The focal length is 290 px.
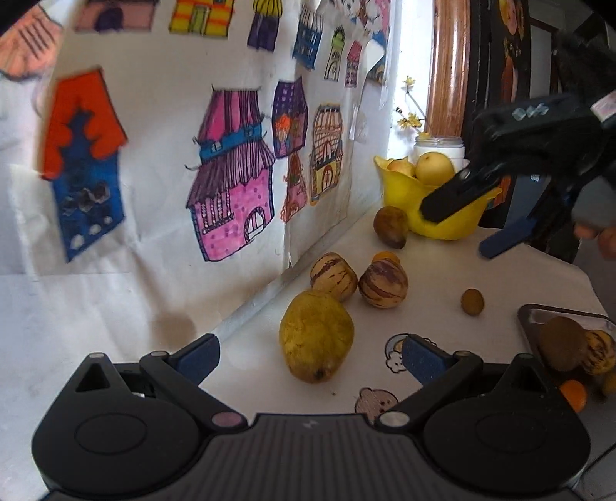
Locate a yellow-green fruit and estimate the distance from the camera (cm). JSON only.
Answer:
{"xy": [316, 335], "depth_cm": 17.7}

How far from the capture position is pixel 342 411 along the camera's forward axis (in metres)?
0.18

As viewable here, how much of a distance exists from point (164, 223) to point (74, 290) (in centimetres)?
6.0

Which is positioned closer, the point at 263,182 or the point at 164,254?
the point at 164,254

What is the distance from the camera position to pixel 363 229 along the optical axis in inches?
16.66

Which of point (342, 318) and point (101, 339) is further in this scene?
point (342, 318)

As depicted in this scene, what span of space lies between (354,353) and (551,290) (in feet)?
1.16

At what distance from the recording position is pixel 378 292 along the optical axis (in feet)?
0.83

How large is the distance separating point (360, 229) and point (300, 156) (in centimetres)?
21.3

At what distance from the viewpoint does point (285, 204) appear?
22.7cm

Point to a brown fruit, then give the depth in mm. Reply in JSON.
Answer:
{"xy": [390, 226], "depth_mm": 374}

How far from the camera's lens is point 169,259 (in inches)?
5.72

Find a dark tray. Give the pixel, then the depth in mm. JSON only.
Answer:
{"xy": [529, 313], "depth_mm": 261}

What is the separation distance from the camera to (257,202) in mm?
201

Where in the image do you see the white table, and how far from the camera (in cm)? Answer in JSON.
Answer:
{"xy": [519, 269], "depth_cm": 36.7}

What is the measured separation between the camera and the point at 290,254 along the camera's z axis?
0.851 feet

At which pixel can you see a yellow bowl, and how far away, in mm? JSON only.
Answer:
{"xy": [450, 229], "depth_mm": 392}

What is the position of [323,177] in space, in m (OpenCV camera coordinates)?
(0.014, -0.094, 0.286)

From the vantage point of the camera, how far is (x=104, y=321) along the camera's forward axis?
11.1 cm

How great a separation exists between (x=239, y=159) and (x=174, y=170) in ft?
0.17

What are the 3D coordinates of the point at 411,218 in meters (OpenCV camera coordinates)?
(0.151, -0.074, 0.405)

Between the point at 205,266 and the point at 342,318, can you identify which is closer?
the point at 205,266
